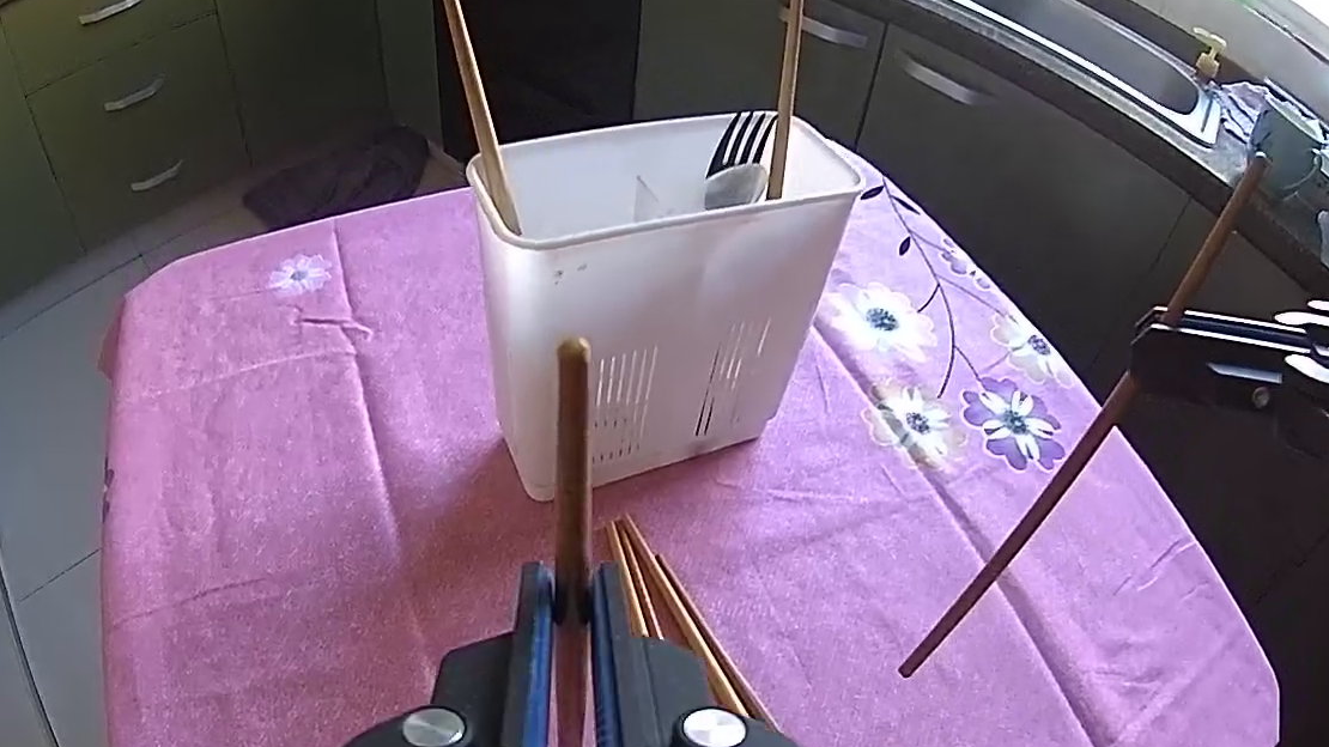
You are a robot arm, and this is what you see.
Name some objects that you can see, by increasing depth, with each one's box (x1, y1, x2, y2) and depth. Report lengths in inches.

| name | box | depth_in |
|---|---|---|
| white plastic basket | [467, 115, 863, 500] | 10.9 |
| black fork | [706, 110, 777, 177] | 11.4 |
| metal spoon | [704, 162, 769, 211] | 12.1 |

